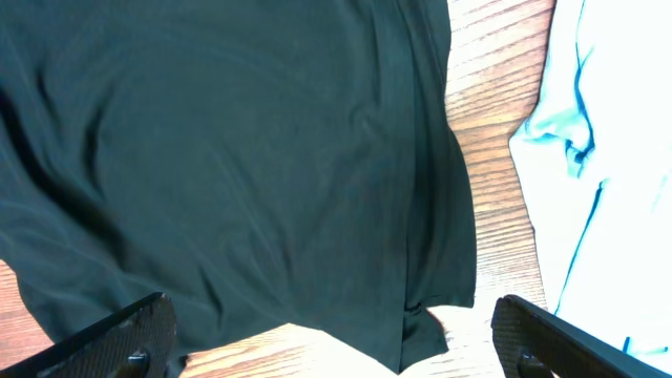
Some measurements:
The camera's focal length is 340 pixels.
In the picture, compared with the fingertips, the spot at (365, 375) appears lower.
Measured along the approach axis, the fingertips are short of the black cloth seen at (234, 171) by 20.8 cm.
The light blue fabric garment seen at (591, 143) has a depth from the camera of 21.3 cm.
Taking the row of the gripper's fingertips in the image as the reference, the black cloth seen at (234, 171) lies above it.
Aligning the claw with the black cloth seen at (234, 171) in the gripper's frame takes 8.8 cm to the left and 4.1 cm down.
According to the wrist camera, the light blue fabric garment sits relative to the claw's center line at 0.8 cm up.
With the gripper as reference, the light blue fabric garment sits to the right.
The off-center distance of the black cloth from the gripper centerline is 8.8 cm to the left.
